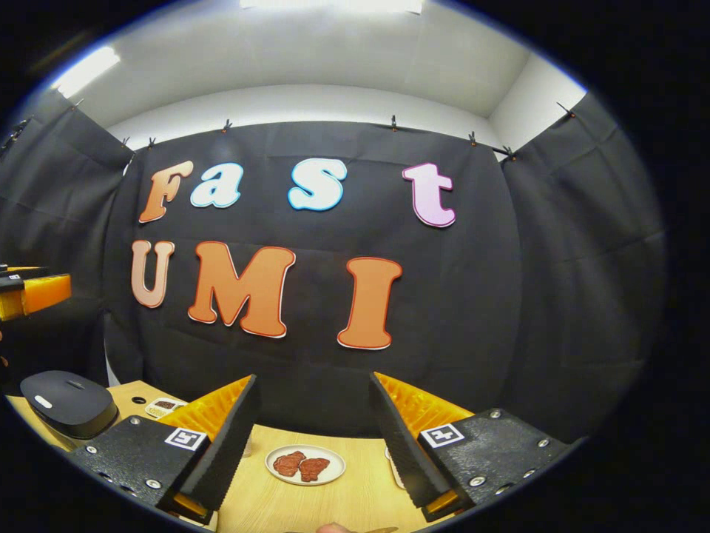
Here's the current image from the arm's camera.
The distance between the lens and the surface at (232, 201) is 72.3 cm.
In this photo, of the surface at (427, 133) and the surface at (307, 429), the more distant one is the surface at (427, 133).
The distance of the surface at (186, 329) from the surface at (307, 429) is about 58.8 cm.
Measured from the camera, the surface at (477, 394) is 63.4 cm away.
The estimated depth of the surface at (165, 243) from the camera is 69.4 cm.
The surface at (222, 180) appears at a camera distance of 73.4 cm.
Looking through the camera, the surface at (186, 329) is about 65.8 cm away.
Measured in 3D, the distance from the surface at (232, 201) to the surface at (427, 133) is 83.3 cm.
